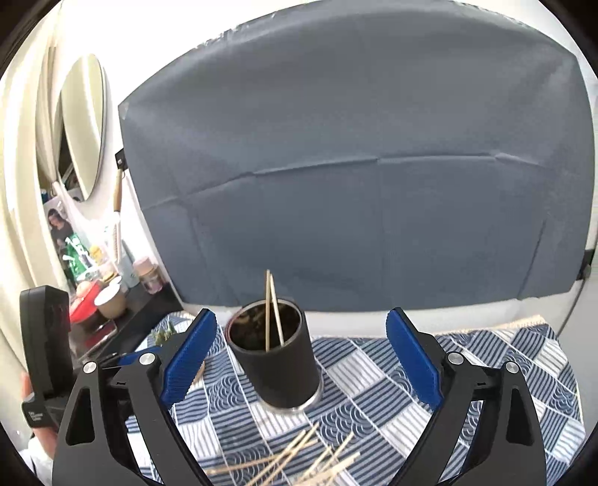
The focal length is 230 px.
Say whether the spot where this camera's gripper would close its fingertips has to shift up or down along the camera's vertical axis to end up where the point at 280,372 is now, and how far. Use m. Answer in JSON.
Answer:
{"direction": "down", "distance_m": 0.115}

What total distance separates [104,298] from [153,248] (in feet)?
0.710

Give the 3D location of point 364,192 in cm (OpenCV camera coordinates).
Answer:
(10.6, -9.0, 35.0)

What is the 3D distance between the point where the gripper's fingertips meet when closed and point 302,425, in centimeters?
27.5

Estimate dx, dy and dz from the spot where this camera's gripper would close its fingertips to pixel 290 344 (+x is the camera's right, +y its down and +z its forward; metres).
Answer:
(-0.009, 0.072, 0.117)

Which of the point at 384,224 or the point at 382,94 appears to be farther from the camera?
the point at 384,224

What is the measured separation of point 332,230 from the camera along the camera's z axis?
0.397m

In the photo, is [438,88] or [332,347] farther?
[332,347]

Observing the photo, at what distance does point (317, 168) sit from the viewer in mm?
352

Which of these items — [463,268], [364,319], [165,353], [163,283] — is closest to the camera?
[165,353]

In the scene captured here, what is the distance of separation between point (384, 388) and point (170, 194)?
580 millimetres

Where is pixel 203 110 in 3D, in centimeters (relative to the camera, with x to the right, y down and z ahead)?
(-17.9, -26.1, 35.0)

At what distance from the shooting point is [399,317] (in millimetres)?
101

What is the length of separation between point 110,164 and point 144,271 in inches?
13.67

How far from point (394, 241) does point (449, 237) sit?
0.103m

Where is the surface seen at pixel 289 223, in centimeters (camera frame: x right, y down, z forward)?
(-1.6, -4.6, 41.2)

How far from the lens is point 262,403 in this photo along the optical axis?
32.0cm

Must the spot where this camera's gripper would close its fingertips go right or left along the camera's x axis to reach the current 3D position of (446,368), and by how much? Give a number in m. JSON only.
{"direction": "right", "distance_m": 0.054}

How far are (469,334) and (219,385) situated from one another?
0.489 metres

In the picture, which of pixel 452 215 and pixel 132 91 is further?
pixel 132 91

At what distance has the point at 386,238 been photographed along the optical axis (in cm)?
37.5

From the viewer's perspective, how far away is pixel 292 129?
333 mm

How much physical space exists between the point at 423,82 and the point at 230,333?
45.7 cm

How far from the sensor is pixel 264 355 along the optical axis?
236mm

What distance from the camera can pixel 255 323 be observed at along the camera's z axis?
32.1cm

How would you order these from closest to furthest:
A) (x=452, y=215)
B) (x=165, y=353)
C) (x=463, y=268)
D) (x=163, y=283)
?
(x=165, y=353) → (x=452, y=215) → (x=463, y=268) → (x=163, y=283)

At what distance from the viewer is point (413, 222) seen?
1.143ft
